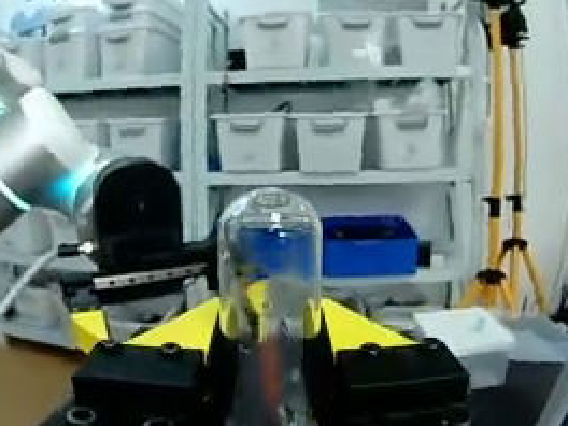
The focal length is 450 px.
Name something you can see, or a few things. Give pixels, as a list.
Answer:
- test tube (270, 259)

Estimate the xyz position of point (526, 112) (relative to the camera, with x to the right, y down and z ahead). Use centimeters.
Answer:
(132.8, -50.0, 218.6)

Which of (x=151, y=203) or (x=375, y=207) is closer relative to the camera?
(x=151, y=203)

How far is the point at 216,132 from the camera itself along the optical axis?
193.3 centimetres

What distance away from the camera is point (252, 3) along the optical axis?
2.250 meters

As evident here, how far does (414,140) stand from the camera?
1.700 metres

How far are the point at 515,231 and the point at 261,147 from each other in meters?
1.187

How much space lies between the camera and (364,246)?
1.746 meters

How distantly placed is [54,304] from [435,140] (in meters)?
1.948

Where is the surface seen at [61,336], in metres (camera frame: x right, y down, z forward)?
(-1.109, 0.665, 2.053)

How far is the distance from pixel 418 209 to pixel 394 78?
849 mm

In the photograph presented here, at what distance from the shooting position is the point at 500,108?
1.561 m

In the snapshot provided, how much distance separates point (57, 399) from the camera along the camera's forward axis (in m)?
1.680

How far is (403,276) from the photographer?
1760 mm

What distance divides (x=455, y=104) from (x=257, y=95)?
3.186 ft

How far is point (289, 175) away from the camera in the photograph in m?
1.796

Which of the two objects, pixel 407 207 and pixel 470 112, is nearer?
pixel 470 112

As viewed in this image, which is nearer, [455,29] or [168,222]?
[168,222]
